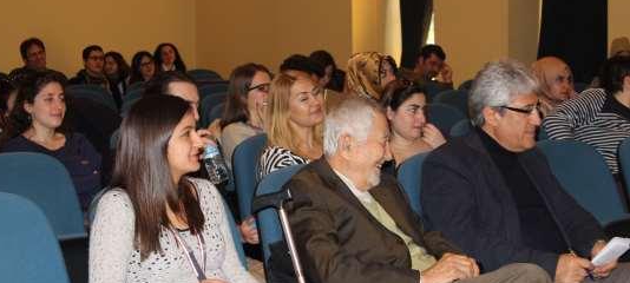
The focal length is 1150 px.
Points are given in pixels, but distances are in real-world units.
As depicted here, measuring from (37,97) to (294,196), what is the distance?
2.01m

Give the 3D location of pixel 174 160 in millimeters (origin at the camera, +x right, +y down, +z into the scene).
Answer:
(-377, 52, 3087)

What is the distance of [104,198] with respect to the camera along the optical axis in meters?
3.00

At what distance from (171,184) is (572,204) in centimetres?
167

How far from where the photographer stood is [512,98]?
394cm

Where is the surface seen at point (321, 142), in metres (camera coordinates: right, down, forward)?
(0.03, 0.00, 4.78)

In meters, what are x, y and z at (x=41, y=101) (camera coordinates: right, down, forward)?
(-1.19, -0.17, 5.01)

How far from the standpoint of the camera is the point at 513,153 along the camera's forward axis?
13.3ft

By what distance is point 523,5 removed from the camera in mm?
10776

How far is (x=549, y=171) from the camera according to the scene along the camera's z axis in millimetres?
4160

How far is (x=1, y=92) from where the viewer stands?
5.52 metres

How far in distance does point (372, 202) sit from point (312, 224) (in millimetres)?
323

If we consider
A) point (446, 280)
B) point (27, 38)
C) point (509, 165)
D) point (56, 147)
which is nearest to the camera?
point (446, 280)

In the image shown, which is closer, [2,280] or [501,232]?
[2,280]

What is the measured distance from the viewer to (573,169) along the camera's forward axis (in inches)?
180

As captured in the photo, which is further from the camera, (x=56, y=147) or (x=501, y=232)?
(x=56, y=147)

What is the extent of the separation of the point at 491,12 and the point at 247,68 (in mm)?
5624

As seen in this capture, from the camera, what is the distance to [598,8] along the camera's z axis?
1033 cm

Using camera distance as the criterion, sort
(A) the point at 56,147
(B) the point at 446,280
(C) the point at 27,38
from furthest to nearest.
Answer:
(C) the point at 27,38 → (A) the point at 56,147 → (B) the point at 446,280

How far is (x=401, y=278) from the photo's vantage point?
3296mm

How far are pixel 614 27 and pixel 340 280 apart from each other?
265 inches

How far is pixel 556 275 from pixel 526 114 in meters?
0.59

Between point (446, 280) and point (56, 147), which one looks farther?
point (56, 147)
